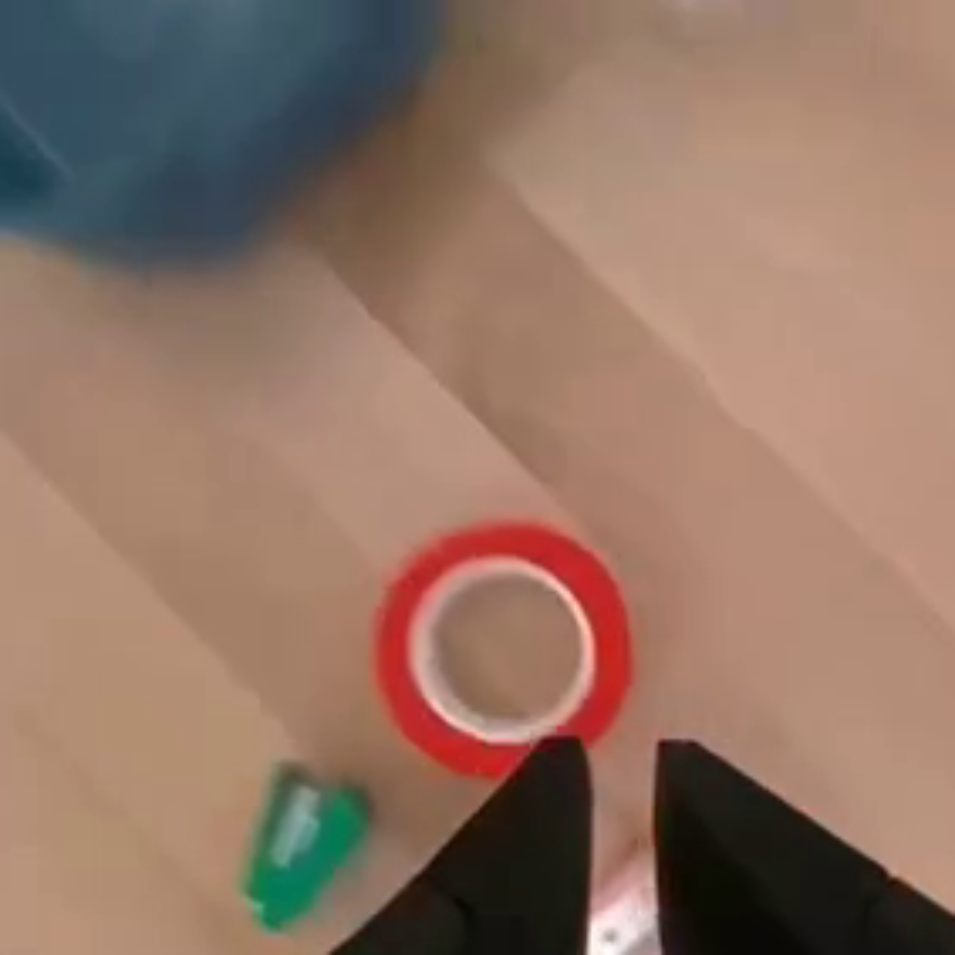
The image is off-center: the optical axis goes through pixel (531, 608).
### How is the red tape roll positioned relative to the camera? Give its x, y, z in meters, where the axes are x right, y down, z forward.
(-0.005, 0.012, 0.285)

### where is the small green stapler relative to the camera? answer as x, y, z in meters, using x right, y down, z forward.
(-0.055, 0.059, 0.274)

